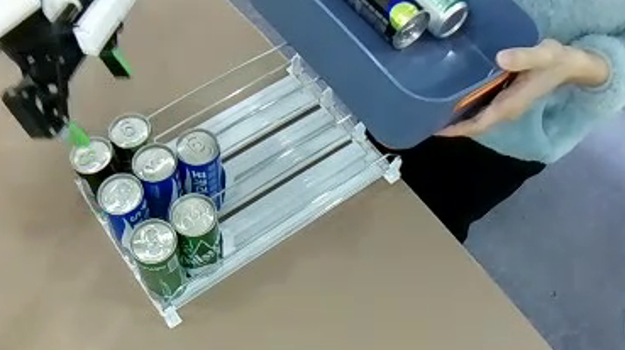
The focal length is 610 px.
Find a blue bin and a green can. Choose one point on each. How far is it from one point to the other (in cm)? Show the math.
Blue bin: at (351, 60), depth ≈ 59.9 cm
Green can: at (151, 246), depth ≈ 63.3 cm
Offset in the image plane ≈ 28.2 cm
Depth offset = 63.3 - 59.9 = 3.4 cm
Distance = √(offset in the image plane² + depth offset²) = √(28.2² + 3.4²) = 28.4 cm
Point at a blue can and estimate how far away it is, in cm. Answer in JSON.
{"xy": [154, 161], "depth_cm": 67.4}
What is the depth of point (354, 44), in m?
0.578
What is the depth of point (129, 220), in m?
0.670
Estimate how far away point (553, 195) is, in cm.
191.4
